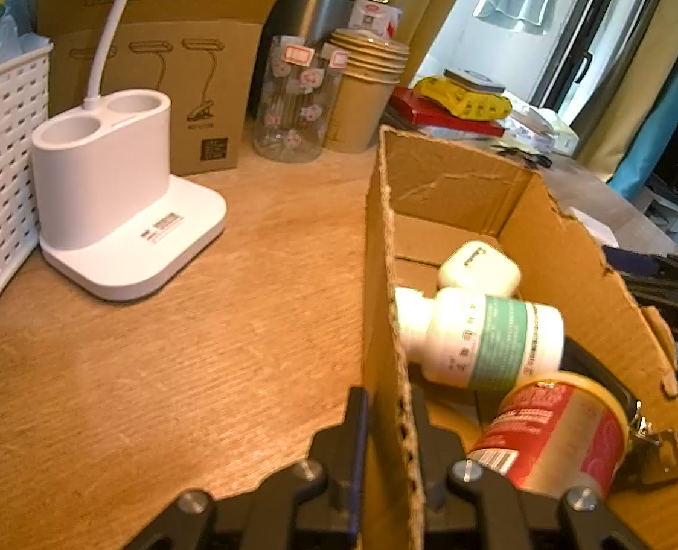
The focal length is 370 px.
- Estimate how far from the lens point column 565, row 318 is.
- About 180mm
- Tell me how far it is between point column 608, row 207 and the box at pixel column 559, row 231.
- About 396mm
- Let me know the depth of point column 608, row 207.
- About 464mm
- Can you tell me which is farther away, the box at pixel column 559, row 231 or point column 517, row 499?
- The box at pixel column 559, row 231
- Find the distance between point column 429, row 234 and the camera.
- About 257mm
